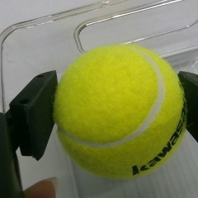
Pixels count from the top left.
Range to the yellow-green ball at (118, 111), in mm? 75 mm.
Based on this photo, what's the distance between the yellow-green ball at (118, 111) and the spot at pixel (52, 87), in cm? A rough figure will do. 4 cm.
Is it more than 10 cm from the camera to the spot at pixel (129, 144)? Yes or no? No.
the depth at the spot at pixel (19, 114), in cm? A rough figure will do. 8 cm.
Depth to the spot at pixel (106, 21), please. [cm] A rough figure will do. 17 cm.
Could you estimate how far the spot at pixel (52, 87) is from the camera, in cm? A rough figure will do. 10 cm.
